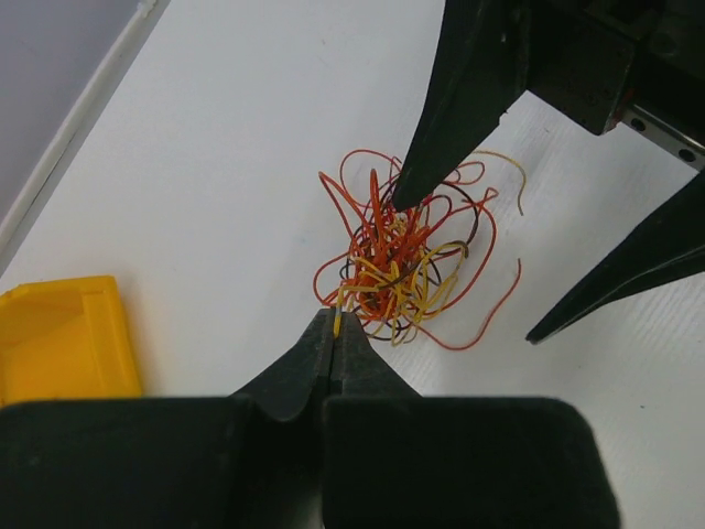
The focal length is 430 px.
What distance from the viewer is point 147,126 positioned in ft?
1.45

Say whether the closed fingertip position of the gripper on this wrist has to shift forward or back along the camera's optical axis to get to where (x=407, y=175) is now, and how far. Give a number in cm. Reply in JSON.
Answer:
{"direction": "forward", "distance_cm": 1.9}

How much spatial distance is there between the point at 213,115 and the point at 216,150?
0.04 meters

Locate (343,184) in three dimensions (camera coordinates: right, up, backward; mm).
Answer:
(-11, 74, -372)

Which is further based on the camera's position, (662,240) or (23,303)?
(23,303)

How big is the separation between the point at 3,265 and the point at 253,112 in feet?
1.10

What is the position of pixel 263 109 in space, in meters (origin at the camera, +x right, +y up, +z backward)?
(-0.087, 0.152, -0.406)

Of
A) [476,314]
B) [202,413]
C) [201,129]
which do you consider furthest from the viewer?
[201,129]

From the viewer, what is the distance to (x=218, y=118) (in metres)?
0.42

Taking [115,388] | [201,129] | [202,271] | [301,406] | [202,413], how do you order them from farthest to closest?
[201,129], [202,271], [115,388], [301,406], [202,413]

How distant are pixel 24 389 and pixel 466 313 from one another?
433mm

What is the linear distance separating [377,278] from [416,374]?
0.14 m

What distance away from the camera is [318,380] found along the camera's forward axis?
0.09 meters

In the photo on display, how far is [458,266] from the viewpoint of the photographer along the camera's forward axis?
33.5 cm

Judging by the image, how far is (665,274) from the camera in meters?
0.15

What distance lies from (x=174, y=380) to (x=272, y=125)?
9.84 inches

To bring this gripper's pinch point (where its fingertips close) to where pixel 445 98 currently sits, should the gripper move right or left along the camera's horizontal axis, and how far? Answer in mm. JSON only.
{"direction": "right", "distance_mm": 37}

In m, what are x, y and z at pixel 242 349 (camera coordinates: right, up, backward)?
(-0.098, -0.069, -0.373)

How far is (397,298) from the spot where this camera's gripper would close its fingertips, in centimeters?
8.4

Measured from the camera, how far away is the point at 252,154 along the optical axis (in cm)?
40.1

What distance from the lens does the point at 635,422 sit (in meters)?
0.29

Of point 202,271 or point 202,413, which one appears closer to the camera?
point 202,413

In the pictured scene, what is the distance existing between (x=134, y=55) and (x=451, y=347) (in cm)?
45.5

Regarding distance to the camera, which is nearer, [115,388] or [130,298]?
[115,388]

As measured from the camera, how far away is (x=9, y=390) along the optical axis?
16.83 inches

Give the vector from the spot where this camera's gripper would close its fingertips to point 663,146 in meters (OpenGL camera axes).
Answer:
(0.121, 0.063, -0.009)

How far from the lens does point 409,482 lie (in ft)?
0.10
